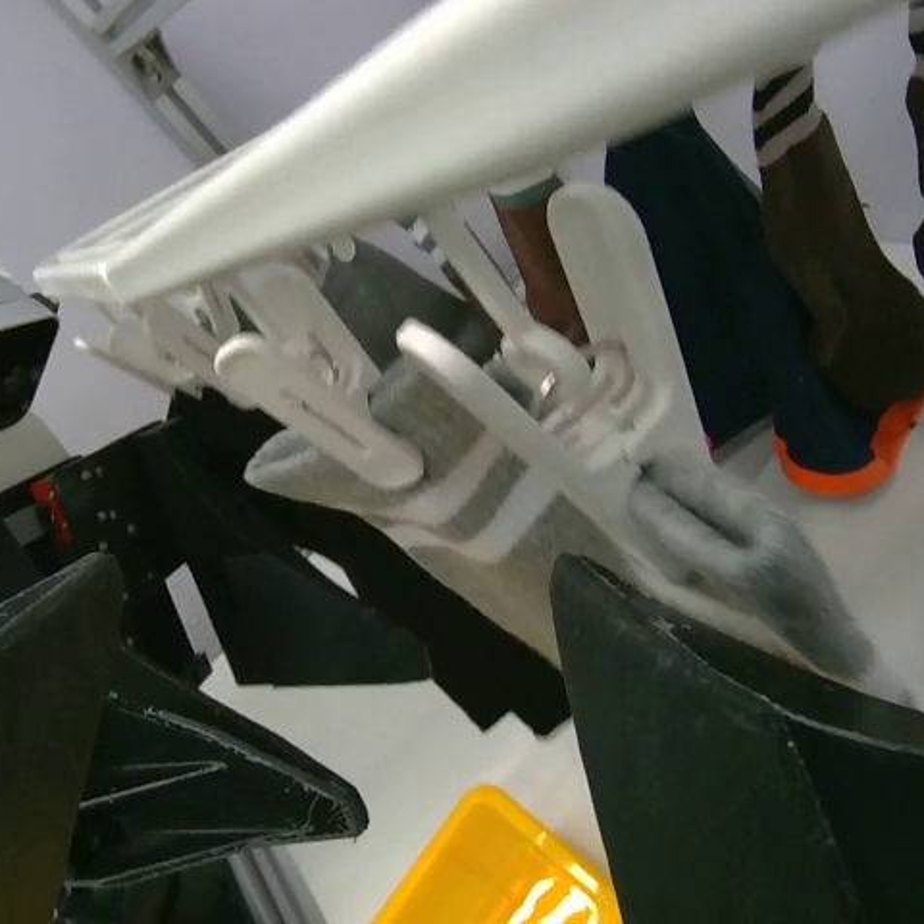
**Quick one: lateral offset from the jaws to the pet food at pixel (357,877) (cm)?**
I can't see the pet food here.

